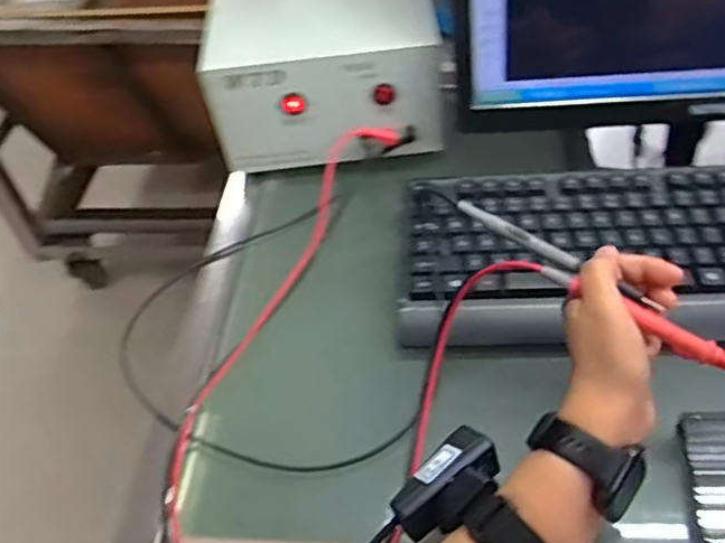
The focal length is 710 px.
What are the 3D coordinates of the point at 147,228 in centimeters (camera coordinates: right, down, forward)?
(-46.4, -9.1, 157.6)

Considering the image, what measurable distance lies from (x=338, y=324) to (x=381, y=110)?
202 millimetres

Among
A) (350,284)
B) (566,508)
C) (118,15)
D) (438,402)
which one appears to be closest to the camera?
(566,508)

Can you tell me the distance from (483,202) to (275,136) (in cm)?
20.6

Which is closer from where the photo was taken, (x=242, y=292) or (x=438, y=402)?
(x=438, y=402)

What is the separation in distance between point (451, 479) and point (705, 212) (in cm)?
32.3

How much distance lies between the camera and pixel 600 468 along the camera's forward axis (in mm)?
372

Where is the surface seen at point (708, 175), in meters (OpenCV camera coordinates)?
(0.289, -0.081, 0.582)

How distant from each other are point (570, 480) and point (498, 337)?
0.169 meters

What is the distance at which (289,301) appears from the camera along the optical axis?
667 millimetres

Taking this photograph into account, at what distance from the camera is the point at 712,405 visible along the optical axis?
1.490 ft

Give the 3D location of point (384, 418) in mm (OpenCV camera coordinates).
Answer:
(22, 146, 702)

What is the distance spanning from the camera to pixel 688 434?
17.44 inches

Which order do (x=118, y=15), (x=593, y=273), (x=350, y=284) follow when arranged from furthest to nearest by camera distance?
(x=118, y=15) → (x=350, y=284) → (x=593, y=273)

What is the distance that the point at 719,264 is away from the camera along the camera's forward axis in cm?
52.4

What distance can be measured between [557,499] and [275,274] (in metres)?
0.339

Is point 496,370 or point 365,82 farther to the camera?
point 365,82

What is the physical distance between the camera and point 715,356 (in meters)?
0.410

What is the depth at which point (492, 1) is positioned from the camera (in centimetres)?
55.5

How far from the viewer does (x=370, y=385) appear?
694 millimetres

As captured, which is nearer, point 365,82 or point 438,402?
point 438,402

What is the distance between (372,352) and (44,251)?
1094 mm

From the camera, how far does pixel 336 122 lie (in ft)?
2.179
